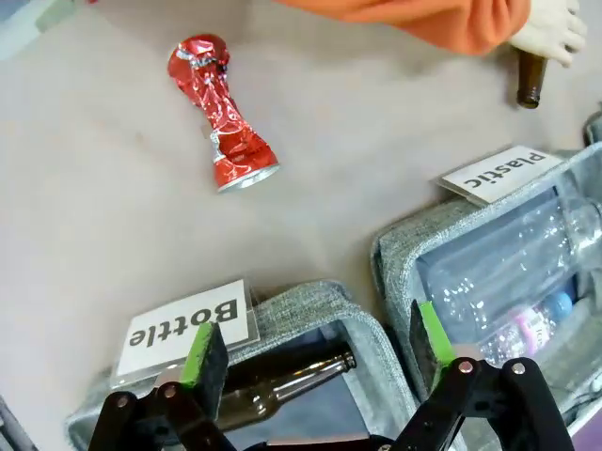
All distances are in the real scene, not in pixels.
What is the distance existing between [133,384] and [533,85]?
0.466m

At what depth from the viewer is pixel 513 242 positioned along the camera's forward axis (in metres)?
0.318

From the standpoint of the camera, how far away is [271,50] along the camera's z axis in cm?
27.9

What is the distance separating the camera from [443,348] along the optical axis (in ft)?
0.356

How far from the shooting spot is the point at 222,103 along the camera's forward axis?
0.234 m

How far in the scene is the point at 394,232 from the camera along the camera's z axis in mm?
289

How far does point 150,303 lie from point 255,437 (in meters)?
0.169

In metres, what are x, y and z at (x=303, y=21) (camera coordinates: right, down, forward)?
(0.002, -0.197, 0.280)

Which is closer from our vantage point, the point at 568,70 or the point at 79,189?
the point at 79,189

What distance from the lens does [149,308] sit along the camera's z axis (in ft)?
0.925

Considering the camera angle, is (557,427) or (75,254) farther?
(75,254)

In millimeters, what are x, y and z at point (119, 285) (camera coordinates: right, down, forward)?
(-163, 49, 276)

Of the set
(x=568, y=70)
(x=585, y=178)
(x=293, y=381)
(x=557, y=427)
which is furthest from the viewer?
(x=568, y=70)

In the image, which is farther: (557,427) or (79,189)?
(79,189)

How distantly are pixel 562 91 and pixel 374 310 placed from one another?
37.8 centimetres

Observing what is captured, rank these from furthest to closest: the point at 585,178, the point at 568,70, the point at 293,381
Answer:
the point at 568,70 > the point at 585,178 > the point at 293,381

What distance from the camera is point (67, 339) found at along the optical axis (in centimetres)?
27.1

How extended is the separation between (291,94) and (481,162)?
201 mm

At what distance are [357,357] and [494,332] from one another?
0.149m

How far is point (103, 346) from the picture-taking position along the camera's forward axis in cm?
27.7

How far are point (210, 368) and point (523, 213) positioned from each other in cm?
34.6

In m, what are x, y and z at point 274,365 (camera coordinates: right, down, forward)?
(-0.022, 0.111, 0.264)

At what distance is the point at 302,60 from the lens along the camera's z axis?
28.3 centimetres
